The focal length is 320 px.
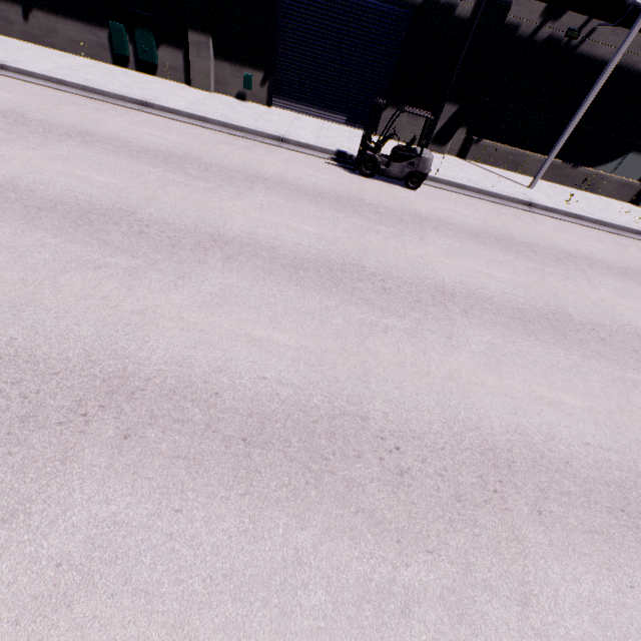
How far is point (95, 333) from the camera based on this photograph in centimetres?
446

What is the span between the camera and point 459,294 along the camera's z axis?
714cm

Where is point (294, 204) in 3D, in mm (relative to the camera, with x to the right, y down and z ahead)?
(-689, -3122, 8648)

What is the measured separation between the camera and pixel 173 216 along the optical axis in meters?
6.98

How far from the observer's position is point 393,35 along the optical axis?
42.2 feet

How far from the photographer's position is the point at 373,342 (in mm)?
5488

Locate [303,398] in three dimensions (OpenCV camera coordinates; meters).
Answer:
(-0.23, 1.07, 4.41)

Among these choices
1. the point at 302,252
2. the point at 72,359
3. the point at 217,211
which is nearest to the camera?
the point at 72,359

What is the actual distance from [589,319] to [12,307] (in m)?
11.1

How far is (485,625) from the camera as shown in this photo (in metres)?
3.05

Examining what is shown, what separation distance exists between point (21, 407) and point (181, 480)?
201 cm

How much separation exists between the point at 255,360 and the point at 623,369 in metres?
7.26

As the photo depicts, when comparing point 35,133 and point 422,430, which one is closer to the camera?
point 422,430

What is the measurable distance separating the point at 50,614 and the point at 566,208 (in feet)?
56.7

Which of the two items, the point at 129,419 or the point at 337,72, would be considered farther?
the point at 337,72

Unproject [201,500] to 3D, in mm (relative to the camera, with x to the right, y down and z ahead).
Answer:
(-1220, 1848, 3295)

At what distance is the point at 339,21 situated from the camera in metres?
12.7

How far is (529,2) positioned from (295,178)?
11222mm

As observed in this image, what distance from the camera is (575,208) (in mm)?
13266

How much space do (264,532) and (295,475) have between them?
0.64 metres

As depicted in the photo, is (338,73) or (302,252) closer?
(302,252)

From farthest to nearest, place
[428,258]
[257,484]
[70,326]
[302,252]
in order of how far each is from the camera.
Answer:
1. [428,258]
2. [302,252]
3. [70,326]
4. [257,484]

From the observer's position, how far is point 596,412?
213 inches
